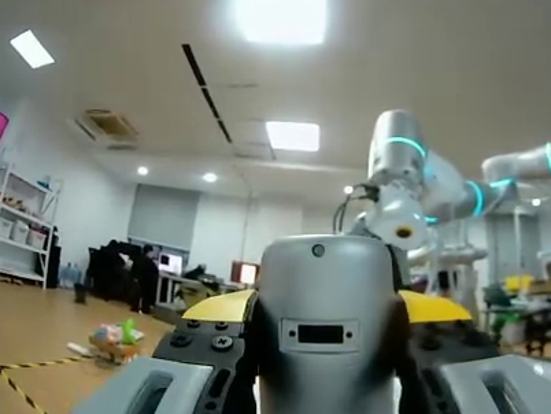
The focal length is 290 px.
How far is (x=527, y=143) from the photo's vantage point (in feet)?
8.226

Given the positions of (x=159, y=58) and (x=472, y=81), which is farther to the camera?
(x=159, y=58)

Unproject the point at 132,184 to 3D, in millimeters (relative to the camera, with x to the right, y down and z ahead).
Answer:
(-3099, -382, 5697)

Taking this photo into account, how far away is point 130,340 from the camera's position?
2.074 meters

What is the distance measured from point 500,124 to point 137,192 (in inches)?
243.74

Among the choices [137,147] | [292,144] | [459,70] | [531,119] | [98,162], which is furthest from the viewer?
[98,162]

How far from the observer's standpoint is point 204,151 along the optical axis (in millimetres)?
4132

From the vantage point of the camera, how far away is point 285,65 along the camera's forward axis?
7.364 ft

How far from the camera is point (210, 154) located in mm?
4213

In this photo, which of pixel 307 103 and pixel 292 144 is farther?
pixel 292 144

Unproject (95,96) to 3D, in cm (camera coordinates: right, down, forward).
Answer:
(-234.7, -124.8, 296.0)

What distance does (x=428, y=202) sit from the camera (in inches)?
19.65

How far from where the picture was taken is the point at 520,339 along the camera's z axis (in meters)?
2.506

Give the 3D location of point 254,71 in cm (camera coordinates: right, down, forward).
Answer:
(-22.4, -118.1, 238.2)

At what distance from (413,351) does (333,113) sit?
2.994 metres

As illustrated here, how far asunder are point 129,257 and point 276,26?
4.647 metres

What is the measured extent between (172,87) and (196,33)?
87.7cm

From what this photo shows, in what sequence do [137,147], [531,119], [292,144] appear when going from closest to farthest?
[531,119]
[292,144]
[137,147]

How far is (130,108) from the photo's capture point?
3.182 m

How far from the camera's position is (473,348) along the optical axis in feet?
0.189

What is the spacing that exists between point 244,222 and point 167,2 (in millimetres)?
3907

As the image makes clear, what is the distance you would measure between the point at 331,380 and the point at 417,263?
158.2 cm
